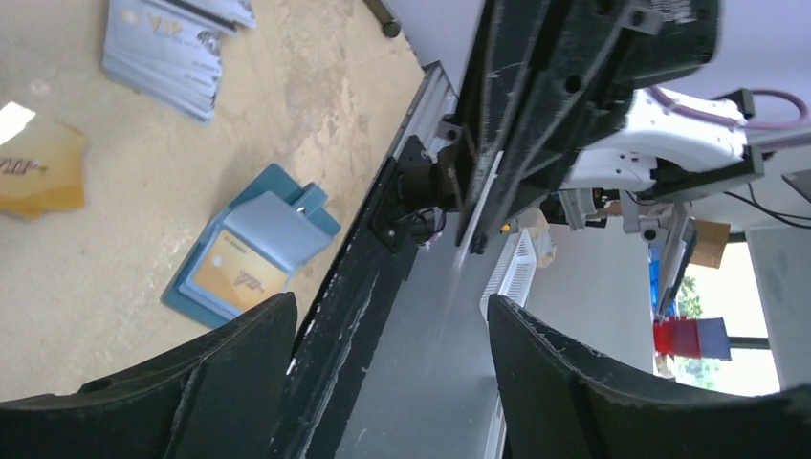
1. Before grasping the gold card at (240, 277), does the gripper need to go left? (yes/no)
Yes
2. How far away does the gold card at (240, 277) sit from the point where this was shot? Give it in m.
0.376 m
